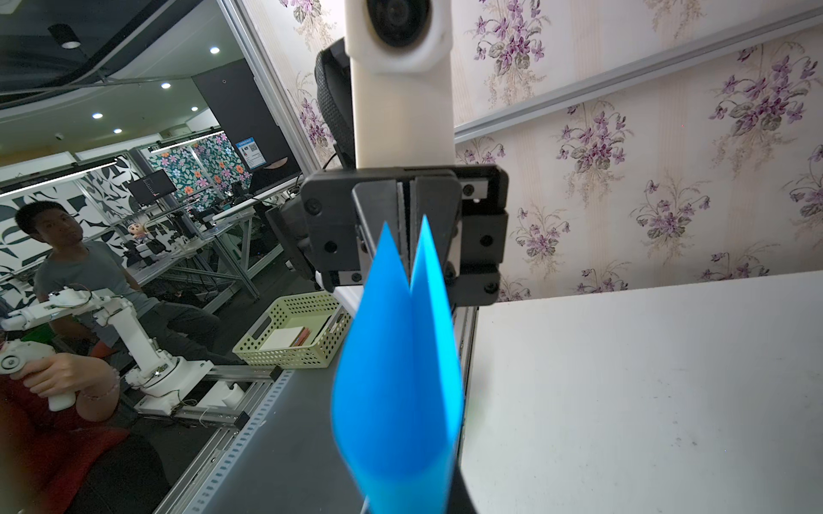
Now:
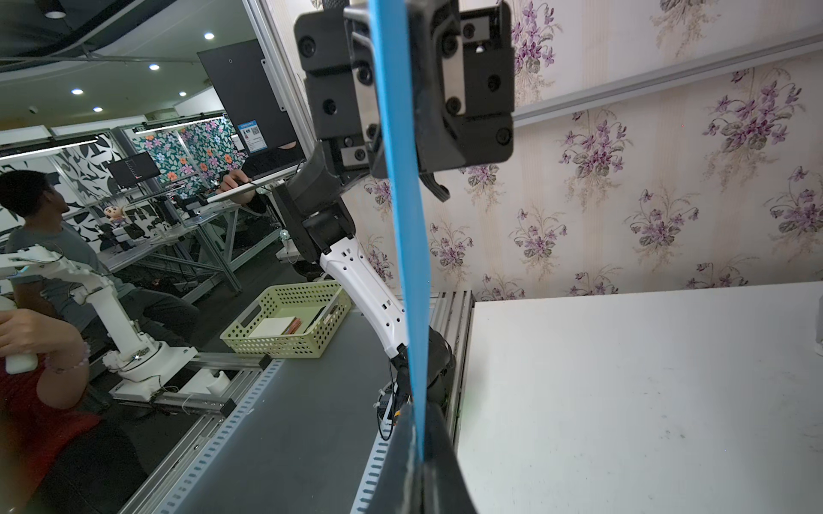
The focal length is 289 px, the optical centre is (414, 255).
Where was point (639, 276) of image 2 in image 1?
[650, 269]
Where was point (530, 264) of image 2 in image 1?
[534, 263]
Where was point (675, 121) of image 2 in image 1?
[678, 106]
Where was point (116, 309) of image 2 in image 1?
[136, 328]
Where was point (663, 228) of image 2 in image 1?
[672, 220]
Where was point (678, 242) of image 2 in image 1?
[689, 232]
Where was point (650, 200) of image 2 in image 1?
[657, 191]
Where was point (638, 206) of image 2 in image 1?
[644, 198]
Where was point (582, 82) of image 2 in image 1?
[575, 74]
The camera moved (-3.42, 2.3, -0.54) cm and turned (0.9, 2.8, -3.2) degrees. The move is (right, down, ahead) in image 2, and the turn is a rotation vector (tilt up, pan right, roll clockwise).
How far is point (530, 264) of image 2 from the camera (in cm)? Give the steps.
Same point in image 1: (534, 263)
Lens distortion: small
Without the rotation = (534, 263) rotated by (-0.9, -2.8, 3.2) degrees = (517, 274)
Shift in x = 517 − 530 = -13 px
Pixels from centre = 517 − 414 = 103 px
Depth = (focal length × move right − pixels from centre × move ahead) / shift = (289 × (-3.42) − 103 × (-0.54)) / (-13) = (-988.38 − (-55.62)) / (-13) = -932.76 / (-13) = 71.8 cm
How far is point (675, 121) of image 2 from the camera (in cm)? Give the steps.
Same point in image 1: (678, 106)
Lens distortion: small, but non-square pixels can throw off triangulation
Depth by eye ≈ 50.9 cm
